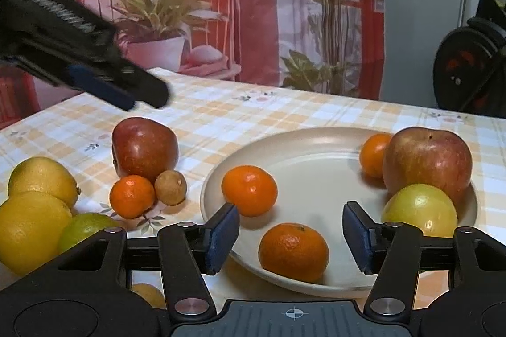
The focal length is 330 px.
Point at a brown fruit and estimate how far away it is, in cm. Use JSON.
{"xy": [170, 186], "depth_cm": 23.9}
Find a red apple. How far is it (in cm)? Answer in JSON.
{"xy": [427, 164], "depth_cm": 19.7}
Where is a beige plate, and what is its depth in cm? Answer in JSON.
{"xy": [318, 158], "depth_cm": 30.1}
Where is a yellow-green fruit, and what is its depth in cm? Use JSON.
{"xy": [419, 212], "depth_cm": 16.6}
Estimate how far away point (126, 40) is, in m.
0.682
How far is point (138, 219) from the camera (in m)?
0.231
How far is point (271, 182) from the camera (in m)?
0.224
